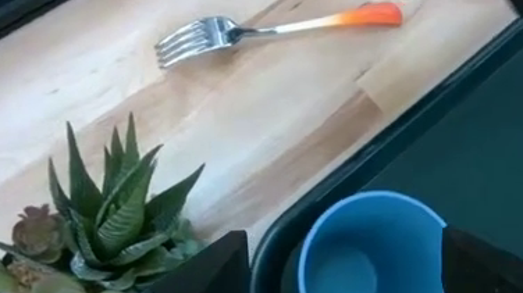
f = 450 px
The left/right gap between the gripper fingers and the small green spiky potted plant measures 11.1 cm left.
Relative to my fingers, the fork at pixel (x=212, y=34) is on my left.
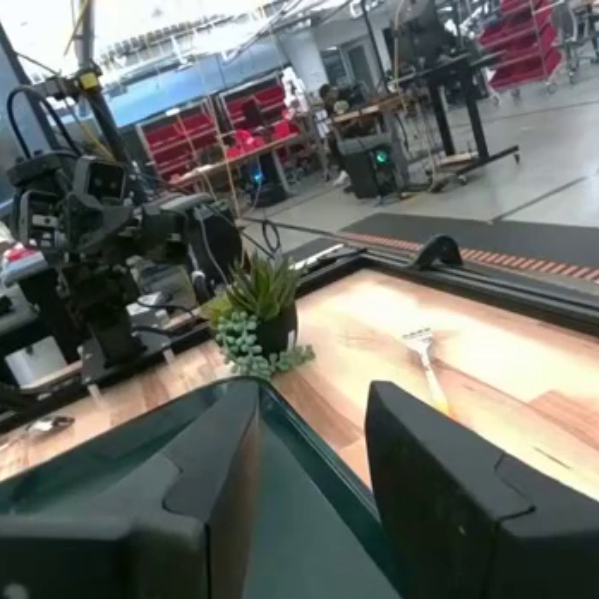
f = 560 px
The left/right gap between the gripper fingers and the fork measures 13.2 cm right.
